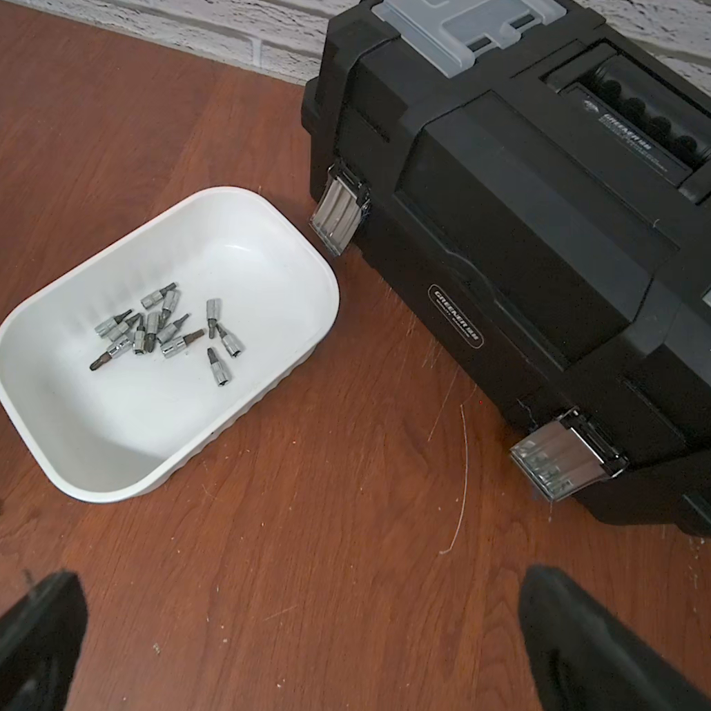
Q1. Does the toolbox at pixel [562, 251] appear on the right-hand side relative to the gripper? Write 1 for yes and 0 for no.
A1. 1

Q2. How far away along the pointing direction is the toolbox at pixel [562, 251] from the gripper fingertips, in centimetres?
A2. approximately 19.7 cm

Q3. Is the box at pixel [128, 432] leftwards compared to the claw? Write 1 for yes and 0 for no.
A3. 1

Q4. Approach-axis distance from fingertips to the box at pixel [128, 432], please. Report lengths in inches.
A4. approximately 9.3 in

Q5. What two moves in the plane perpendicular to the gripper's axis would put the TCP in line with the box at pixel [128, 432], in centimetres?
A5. left by 14.5 cm, then down by 14.3 cm

